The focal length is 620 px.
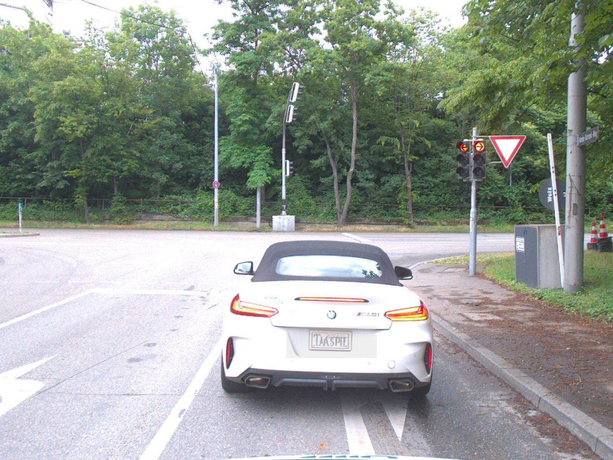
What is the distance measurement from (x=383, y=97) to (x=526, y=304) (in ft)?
102

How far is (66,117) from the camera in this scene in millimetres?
36432

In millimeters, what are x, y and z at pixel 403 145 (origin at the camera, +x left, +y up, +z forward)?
(-6292, 5219, 40145)

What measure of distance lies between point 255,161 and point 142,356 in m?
34.2

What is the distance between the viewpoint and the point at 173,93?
41.5 m

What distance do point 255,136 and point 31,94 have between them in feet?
44.4

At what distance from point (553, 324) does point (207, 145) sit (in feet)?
117

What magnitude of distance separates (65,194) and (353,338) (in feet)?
132

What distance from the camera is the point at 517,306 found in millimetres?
10499

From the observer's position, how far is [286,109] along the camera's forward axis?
127 ft

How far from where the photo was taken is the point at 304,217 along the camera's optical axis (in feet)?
135

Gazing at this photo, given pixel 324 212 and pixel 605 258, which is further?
pixel 324 212

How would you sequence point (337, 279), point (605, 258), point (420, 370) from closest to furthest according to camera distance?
point (420, 370) → point (337, 279) → point (605, 258)

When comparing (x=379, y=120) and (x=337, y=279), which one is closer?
(x=337, y=279)

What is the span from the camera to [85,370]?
6277 mm

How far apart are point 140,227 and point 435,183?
19461mm

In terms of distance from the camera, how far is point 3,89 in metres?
38.3

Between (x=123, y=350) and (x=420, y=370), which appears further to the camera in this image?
(x=123, y=350)

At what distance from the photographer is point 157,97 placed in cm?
4111

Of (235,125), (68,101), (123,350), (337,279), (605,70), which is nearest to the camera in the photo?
(337,279)

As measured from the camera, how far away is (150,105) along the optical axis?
131ft

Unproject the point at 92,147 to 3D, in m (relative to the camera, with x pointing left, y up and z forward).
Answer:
(13.42, 4.95, 39.00)

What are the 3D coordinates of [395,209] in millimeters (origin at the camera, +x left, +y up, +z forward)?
(-6011, 1316, 41666)
